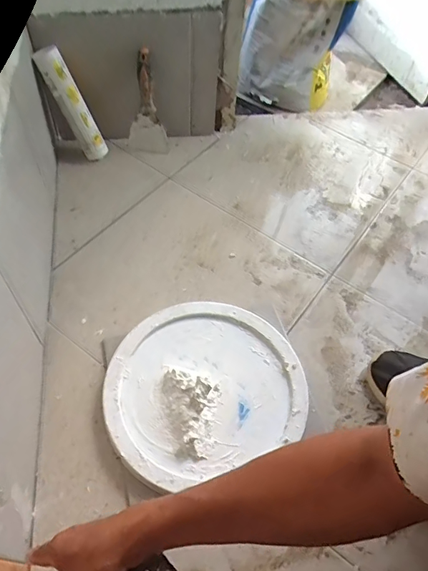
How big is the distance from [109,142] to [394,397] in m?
0.90

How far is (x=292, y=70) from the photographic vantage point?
3.898 ft

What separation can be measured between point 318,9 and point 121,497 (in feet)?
3.58

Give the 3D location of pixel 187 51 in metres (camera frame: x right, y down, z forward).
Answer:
(-0.054, -0.484, 0.905)

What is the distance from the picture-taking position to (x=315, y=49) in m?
1.14

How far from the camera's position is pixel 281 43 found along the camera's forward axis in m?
1.13

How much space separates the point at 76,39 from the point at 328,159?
1.985 feet

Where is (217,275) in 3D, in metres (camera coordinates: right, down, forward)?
(0.007, -0.018, 0.831)

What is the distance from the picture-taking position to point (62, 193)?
935 millimetres

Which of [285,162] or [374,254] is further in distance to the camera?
[285,162]

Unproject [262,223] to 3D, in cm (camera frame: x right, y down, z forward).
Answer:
(10.0, -12.9, 91.2)

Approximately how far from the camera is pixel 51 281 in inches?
31.18

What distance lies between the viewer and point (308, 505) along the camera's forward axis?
1.209 ft

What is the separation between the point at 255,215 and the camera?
926 millimetres

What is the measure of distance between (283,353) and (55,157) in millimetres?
662

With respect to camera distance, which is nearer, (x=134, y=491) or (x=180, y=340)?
(x=134, y=491)

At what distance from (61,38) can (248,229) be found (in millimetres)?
522

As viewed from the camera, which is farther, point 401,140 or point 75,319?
point 401,140

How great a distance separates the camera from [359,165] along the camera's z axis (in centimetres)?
105.8

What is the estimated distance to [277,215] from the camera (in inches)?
36.12

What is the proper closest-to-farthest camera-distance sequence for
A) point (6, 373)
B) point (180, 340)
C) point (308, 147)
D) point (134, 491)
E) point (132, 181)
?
point (6, 373)
point (134, 491)
point (180, 340)
point (132, 181)
point (308, 147)

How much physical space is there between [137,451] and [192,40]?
777 millimetres

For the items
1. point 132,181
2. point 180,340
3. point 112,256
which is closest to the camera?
point 180,340
